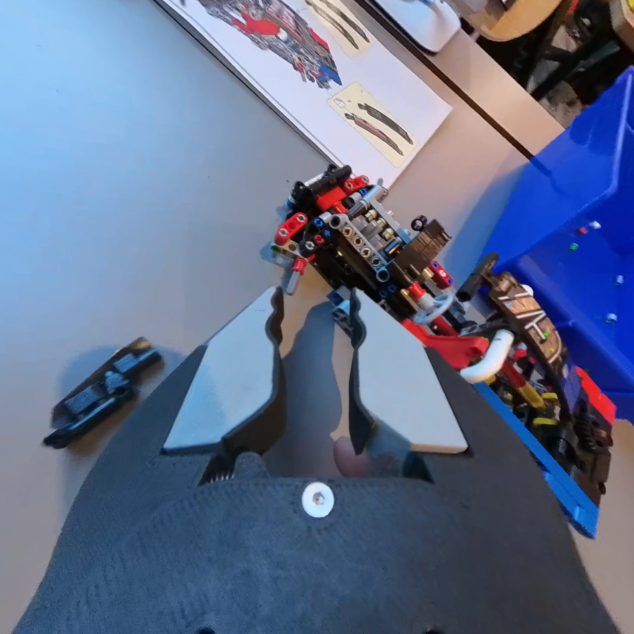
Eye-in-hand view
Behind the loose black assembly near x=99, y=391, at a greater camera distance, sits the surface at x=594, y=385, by 6.3 centimeters.
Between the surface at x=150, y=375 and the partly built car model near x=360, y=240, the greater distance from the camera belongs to the partly built car model near x=360, y=240.
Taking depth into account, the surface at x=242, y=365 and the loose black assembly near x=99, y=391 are 7.6 centimeters apart.
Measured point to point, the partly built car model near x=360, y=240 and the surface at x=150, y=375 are 13.0 centimeters apart.
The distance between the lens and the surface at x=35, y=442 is 10.6 centimeters.
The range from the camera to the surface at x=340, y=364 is 16.7 centimeters.
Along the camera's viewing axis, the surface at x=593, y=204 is 14.9 centimeters out.
